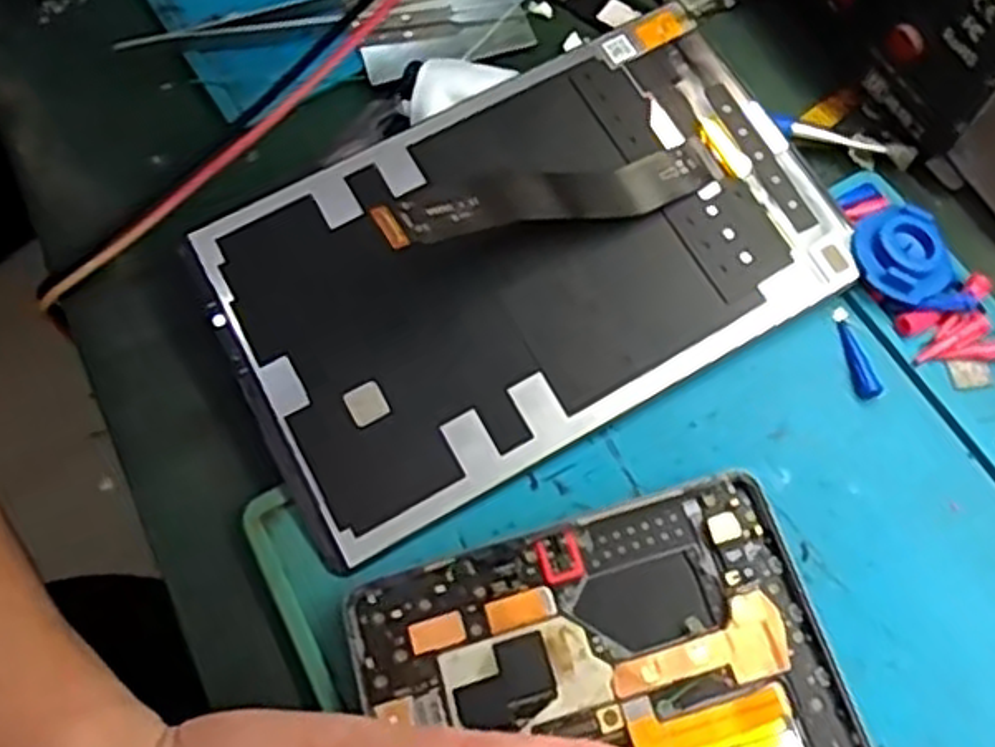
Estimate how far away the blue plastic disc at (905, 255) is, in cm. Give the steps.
Edges: (882, 209), (928, 306)
Physical span: about 3.6 cm
Apparent span = sqrt((928 - 882)^2 + (306 - 209)^2) = 107 px
Focal length: about 970 px
Depth = focal length * physical span / apparent span = 970 * 3.6 / 107 = 32.6 cm
